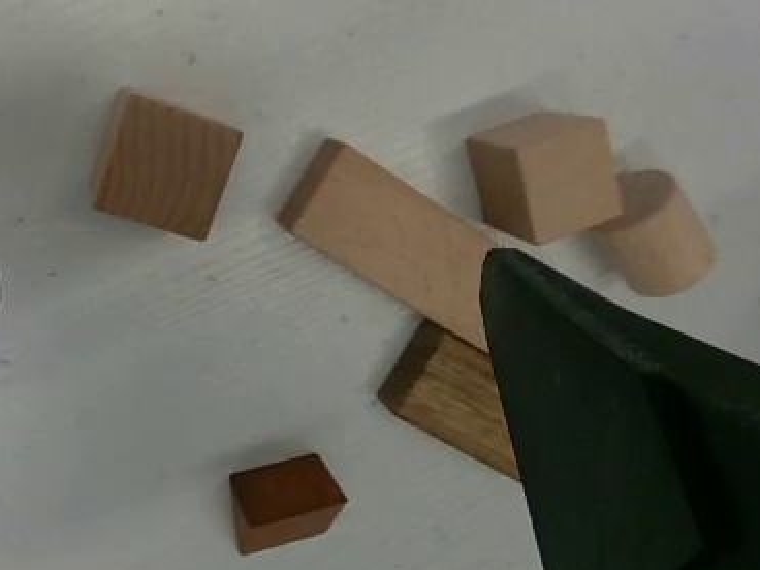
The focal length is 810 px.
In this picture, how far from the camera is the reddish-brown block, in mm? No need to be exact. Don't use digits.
two hundred thirty-four millimetres
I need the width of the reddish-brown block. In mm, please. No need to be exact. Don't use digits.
twenty-two millimetres
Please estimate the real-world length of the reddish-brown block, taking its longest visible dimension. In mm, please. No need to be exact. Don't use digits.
thirty-two millimetres
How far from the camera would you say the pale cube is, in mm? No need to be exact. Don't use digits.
two hundred twenty millimetres
